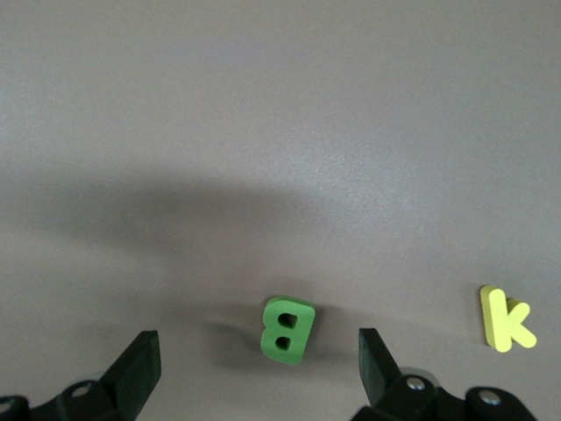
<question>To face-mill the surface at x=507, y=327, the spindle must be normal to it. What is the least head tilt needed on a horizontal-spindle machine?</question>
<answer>89°</answer>
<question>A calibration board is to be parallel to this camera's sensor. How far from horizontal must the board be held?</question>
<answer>3°</answer>
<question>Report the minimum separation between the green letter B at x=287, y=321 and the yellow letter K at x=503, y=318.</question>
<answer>3.4 inches</answer>
